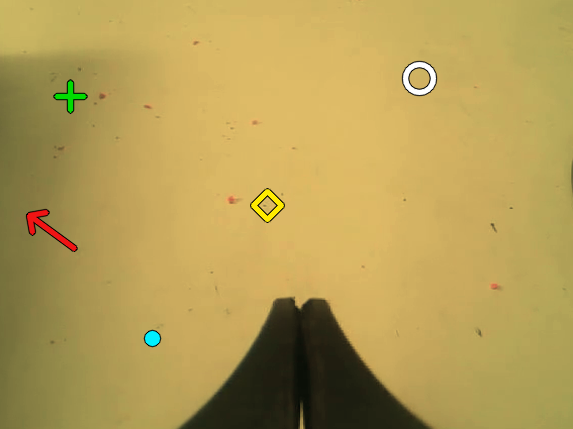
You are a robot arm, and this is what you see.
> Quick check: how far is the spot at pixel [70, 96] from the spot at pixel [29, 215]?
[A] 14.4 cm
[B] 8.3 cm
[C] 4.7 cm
A
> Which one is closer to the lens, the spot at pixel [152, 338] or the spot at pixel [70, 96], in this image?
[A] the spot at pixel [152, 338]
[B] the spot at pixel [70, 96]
A
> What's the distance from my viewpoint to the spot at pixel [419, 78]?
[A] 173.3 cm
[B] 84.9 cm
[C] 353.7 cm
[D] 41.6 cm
D
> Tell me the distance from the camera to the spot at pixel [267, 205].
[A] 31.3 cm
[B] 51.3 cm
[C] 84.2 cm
A
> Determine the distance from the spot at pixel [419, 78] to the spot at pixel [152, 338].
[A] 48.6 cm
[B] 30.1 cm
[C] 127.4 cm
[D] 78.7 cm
B
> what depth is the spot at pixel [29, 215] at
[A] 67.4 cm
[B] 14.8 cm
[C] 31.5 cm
C
